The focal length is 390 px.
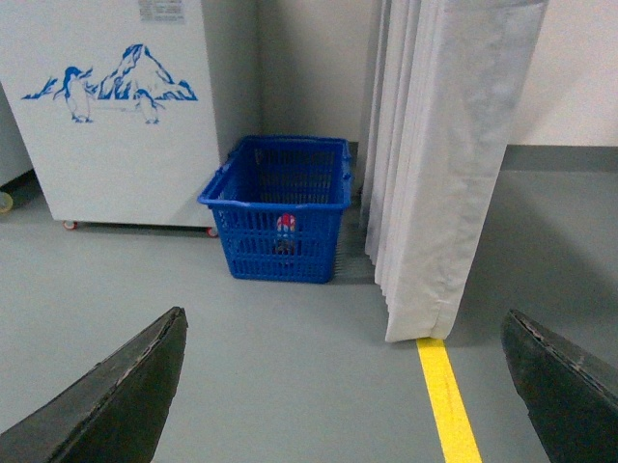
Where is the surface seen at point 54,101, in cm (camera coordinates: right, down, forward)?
(-58.8, -31.0, 87.8)

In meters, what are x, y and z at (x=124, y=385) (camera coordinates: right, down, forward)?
(-0.035, 0.028, 0.073)

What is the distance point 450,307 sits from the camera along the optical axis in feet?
2.300

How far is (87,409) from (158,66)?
89.5cm

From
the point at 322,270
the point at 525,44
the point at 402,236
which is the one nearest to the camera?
the point at 525,44

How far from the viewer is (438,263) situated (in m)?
0.652

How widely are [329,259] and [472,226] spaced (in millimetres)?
354

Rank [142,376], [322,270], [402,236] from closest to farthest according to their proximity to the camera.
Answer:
1. [142,376]
2. [402,236]
3. [322,270]

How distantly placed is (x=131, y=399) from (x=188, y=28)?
859mm

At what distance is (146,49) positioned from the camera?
79.9 centimetres

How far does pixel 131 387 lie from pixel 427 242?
60.0 centimetres

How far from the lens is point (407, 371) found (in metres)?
0.721

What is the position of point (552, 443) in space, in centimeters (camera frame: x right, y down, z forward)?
(5.3, 4.5, 8.3)

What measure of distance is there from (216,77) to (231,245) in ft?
1.261

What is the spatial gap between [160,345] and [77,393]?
0.019 m

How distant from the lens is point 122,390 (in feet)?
0.236

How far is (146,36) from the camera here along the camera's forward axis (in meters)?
0.783

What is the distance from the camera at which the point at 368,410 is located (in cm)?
66.4

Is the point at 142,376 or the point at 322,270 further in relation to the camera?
the point at 322,270

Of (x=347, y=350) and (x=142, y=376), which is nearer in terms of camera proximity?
(x=142, y=376)

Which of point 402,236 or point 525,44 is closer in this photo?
point 525,44

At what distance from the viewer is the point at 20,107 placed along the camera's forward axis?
896 millimetres

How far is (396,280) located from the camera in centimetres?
67.7
